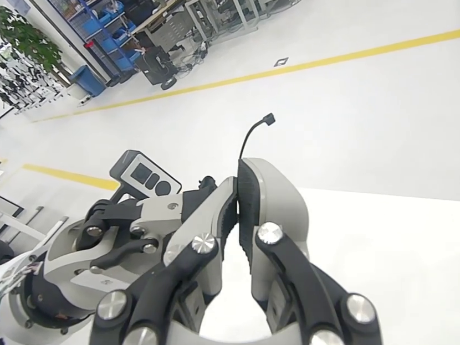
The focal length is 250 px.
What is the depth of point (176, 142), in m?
2.333
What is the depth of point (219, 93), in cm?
258.8
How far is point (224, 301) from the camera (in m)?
0.418
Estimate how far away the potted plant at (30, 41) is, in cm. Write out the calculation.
Actual size ~ 51.2 cm
Endpoints: (22, 54), (39, 30)
Size in the image = sqrt((39 - 22)**2 + (54 - 30)**2) = 29 px
Depth = focal length * actual size / size in the image = 250 * 51.2 / 29 = 441.4 cm
